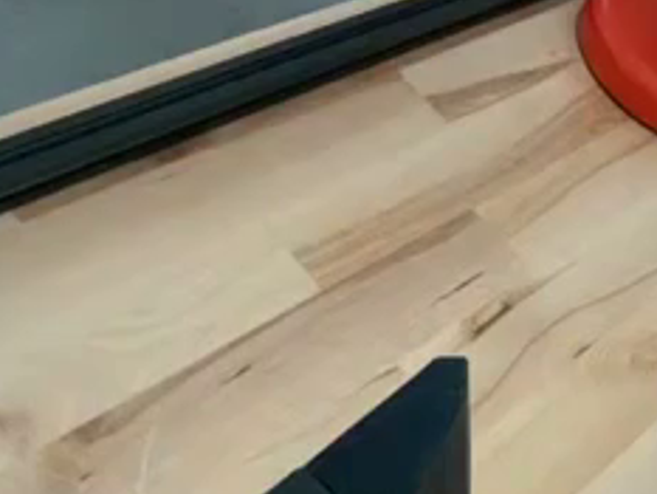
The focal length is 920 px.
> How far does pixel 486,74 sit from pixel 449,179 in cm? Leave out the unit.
8.3
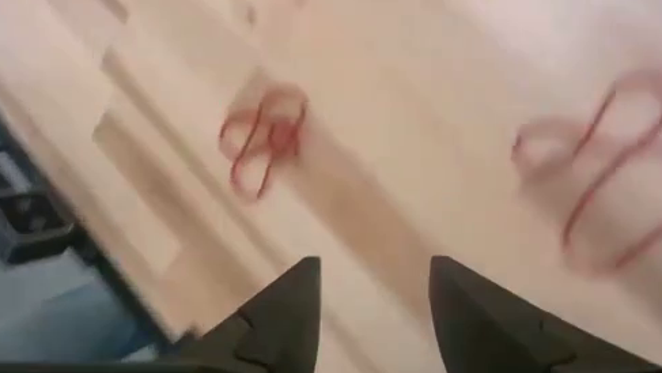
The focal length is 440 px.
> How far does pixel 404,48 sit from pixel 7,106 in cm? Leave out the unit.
32.0
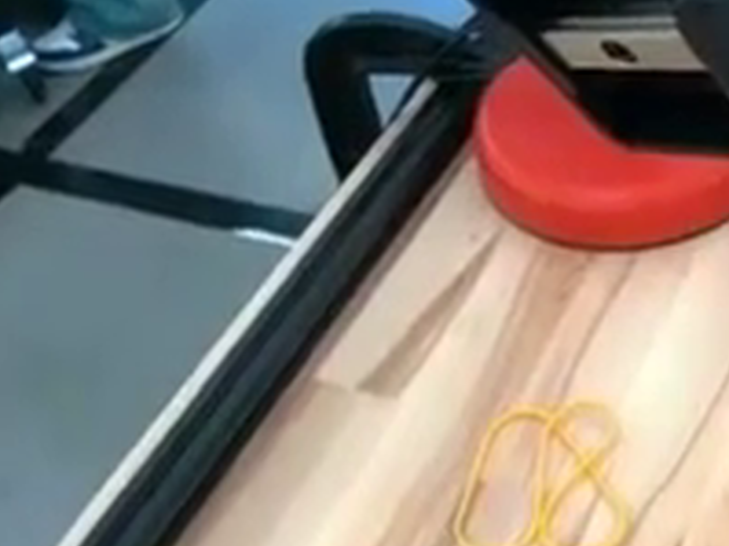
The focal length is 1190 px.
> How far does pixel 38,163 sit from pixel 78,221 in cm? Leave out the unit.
21.2
